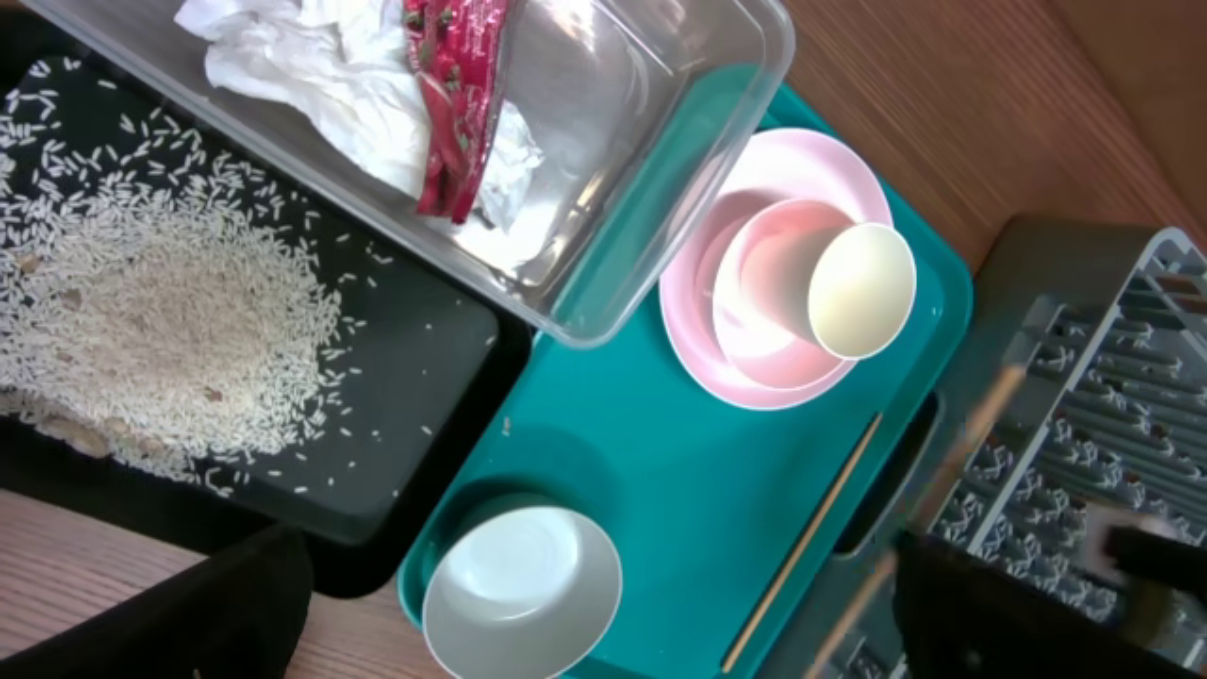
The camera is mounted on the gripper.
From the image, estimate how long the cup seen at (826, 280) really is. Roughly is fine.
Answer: approx. 0.10 m
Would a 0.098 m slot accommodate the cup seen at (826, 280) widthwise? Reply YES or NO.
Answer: YES
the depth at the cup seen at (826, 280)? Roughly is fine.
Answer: approx. 0.33 m
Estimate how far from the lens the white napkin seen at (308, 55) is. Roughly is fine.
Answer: approx. 0.28 m
